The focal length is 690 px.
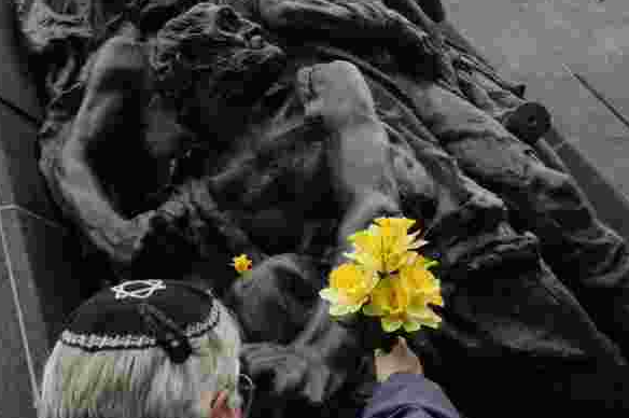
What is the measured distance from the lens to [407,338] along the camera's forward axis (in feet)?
7.59

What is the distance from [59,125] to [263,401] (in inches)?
83.6

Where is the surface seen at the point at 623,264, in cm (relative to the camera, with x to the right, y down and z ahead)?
(135, 24, 308)

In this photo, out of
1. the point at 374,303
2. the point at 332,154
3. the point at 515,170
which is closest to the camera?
the point at 374,303

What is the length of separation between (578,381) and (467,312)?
20.0 inches

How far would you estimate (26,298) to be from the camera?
2.74 m

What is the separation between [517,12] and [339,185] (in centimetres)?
441

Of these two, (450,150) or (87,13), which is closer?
(450,150)

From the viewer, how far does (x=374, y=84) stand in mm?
3365

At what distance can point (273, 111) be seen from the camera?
308 centimetres

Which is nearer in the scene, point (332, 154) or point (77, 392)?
point (77, 392)

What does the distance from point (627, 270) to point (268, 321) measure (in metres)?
1.64

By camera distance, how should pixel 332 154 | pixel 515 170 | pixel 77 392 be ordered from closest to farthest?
pixel 77 392, pixel 332 154, pixel 515 170

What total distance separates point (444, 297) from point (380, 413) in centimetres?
105

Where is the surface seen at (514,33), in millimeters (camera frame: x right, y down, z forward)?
(1741, -1531, 6022)

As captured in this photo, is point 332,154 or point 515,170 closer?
point 332,154

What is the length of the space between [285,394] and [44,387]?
88cm

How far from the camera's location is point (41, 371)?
2.56 meters

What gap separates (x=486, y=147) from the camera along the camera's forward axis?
3445 mm

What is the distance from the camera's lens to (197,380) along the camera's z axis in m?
1.23

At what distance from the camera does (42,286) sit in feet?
9.38

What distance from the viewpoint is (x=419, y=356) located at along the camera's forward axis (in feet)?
8.03

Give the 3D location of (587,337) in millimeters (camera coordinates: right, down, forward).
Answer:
(1008, 474, 2597)
